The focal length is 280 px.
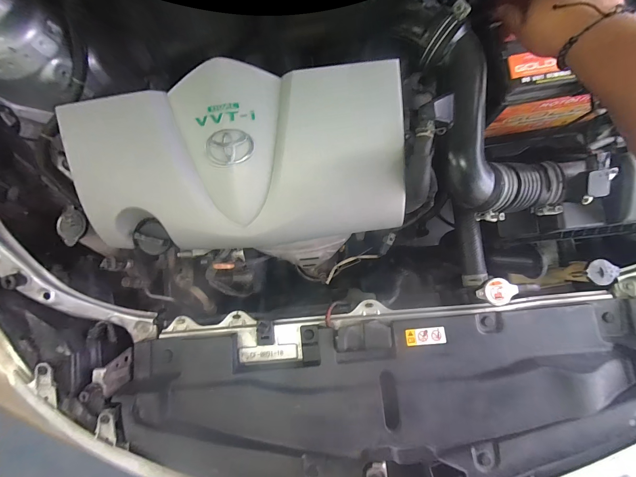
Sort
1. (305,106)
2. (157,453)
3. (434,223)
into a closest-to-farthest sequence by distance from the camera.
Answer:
(305,106), (157,453), (434,223)

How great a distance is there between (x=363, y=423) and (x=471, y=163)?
42.9 cm

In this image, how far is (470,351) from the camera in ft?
1.471

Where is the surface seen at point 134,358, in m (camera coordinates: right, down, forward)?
(-0.335, 0.219, 0.506)

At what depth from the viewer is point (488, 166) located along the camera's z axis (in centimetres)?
37.7

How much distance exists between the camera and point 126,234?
1.476ft

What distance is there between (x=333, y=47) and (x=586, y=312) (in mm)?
626

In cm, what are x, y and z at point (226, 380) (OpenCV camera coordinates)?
(-15.7, 24.5, 47.7)

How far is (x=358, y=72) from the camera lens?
0.353m

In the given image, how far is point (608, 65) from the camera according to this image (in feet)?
0.869

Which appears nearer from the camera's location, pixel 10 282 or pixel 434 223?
pixel 10 282

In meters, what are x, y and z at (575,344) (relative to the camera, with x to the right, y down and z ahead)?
(0.416, 0.172, 0.446)

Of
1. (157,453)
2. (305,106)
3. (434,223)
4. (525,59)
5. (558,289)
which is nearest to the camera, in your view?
(305,106)

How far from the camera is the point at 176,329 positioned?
1.715 feet

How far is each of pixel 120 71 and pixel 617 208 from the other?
91.0cm

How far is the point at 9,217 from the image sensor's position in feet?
1.803

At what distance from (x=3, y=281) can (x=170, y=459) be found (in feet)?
1.255

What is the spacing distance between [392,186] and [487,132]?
0.856 feet

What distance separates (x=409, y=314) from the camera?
18.99 inches

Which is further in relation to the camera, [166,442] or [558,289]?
[558,289]

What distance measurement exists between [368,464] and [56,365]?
513 mm

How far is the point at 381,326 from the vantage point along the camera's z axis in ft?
1.502

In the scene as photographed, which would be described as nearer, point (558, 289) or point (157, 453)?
point (157, 453)
